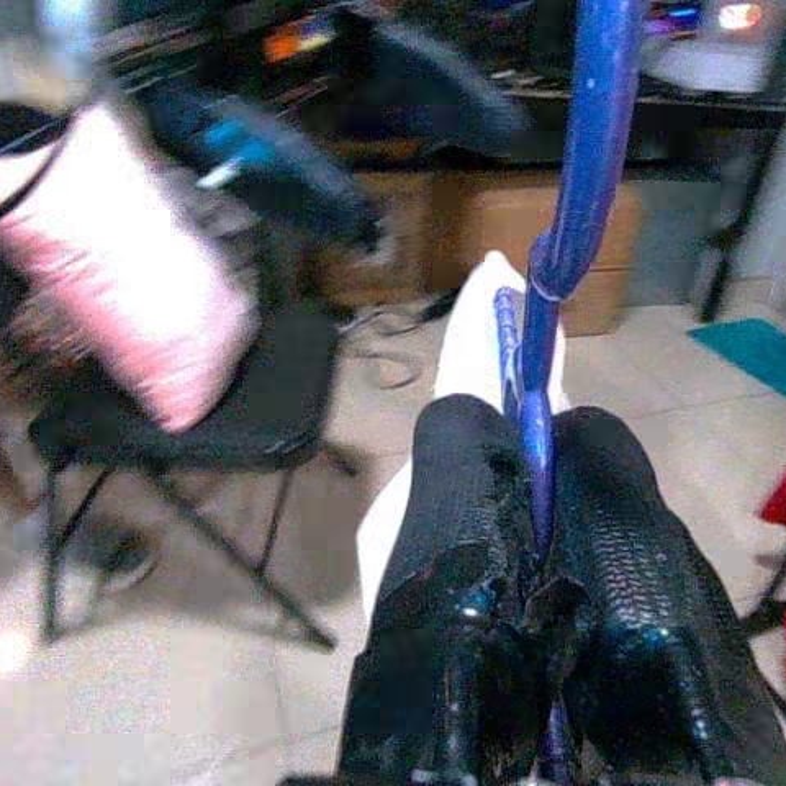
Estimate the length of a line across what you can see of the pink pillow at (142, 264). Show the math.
Physical size ≈ 18.5 cm
Opposite edges: (75, 325), (185, 226)
Apparent size = sqrt((185 - 75)^2 + (325 - 226)^2) = 148 px
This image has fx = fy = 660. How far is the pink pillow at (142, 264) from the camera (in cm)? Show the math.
Depth = focal length * physical size / apparent size = 660 * 18.5 / 148 = 82.5 cm
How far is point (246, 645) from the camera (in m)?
1.017
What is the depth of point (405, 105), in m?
0.212
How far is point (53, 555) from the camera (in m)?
0.928
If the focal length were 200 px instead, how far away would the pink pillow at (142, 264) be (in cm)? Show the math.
Depth = focal length * physical size / apparent size = 200 * 18.5 / 148 = 25.0 cm
